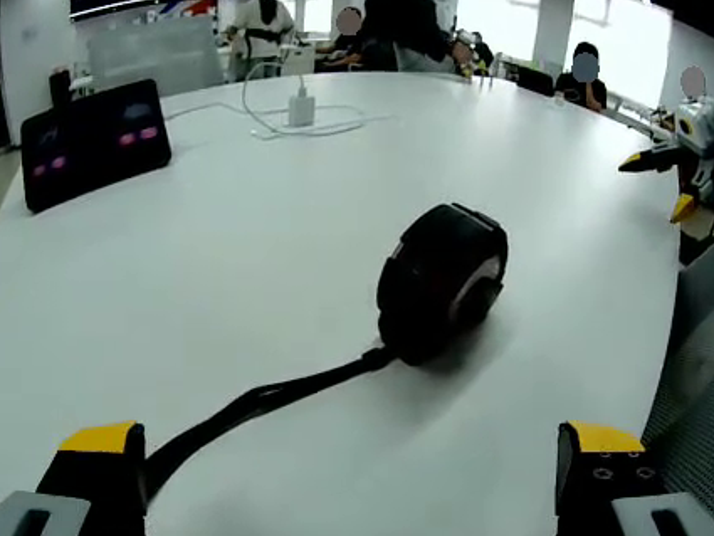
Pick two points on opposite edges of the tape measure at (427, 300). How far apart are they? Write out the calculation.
Actual span ~ 9.9 cm
Endpoints: (395, 356), (480, 213)
Span in pixels = sqrt((480 - 395)**2 + (356 - 213)**2) = 166 px
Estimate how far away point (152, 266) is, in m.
0.268
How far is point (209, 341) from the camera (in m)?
0.214
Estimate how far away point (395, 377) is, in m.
0.206
